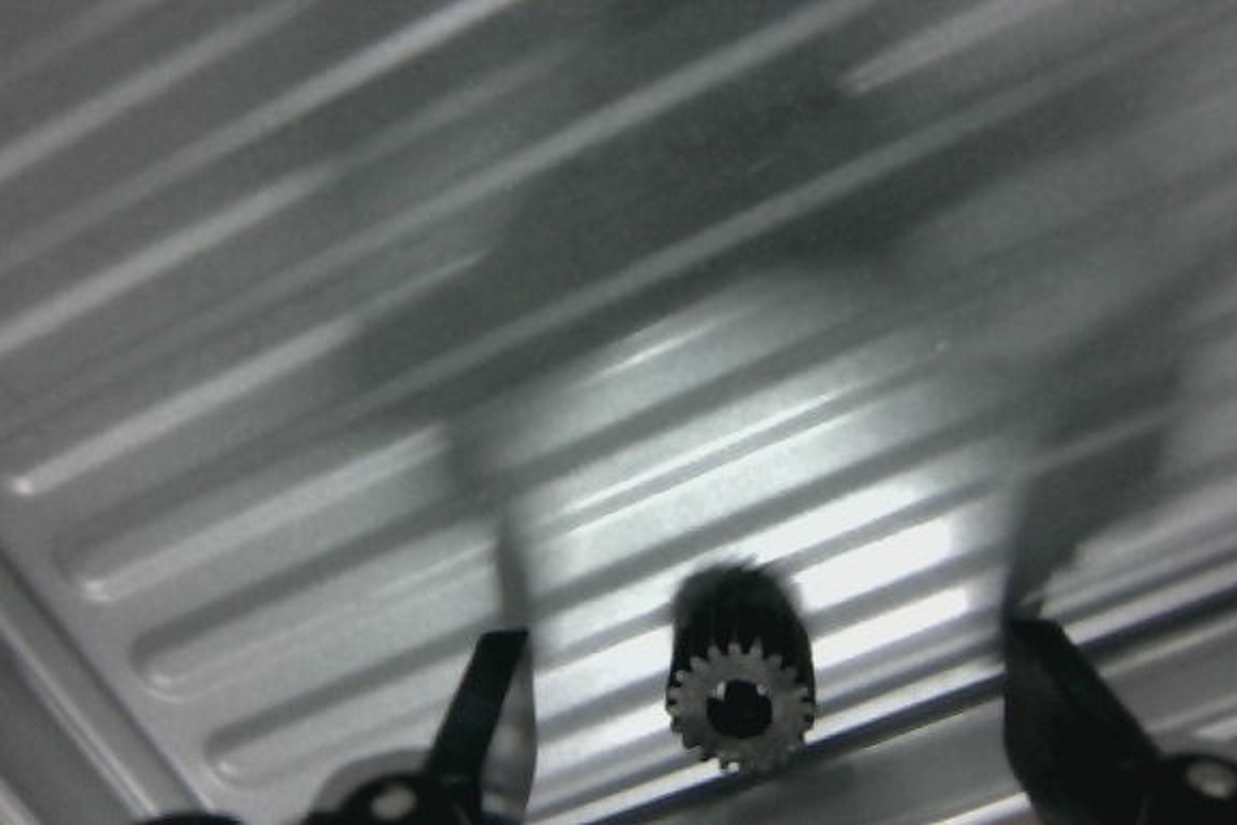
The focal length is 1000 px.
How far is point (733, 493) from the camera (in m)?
0.15
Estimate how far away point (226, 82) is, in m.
0.13
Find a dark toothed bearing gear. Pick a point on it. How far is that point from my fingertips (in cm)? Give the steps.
Where the fingertips would meet: at (765, 669), depth ≈ 16.0 cm
Dark toothed bearing gear: at (741, 675), depth ≈ 14.6 cm
Forward = object depth - fingertip depth = 14.6 - 16.0 = -1.4 cm
Right of the fingertips ≈ -0.4 cm
Down from the fingertips ≈ -0.4 cm
Distance = √(forward² + right² + down²) = √((-1.4)² + (-0.4)² + (-0.4)²) = 1.5 cm
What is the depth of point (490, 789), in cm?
11.9
